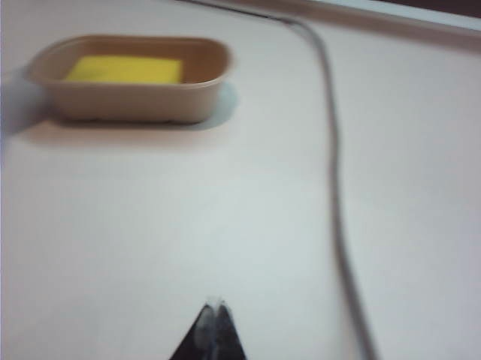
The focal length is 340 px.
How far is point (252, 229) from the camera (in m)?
0.241
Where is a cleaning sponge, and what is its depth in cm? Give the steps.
Pixel: (125, 70)
Endpoints: (72, 67), (182, 71)
Size in pixels = √((182 - 72)² + (71 - 67)²) = 110 px
True size ≈ 11.1 cm
Distance = focal length · true size / size in pixels = 340 · 11.1 / 110 = 34.3 cm
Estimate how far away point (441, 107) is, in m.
0.362
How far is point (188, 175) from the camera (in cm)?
28.2
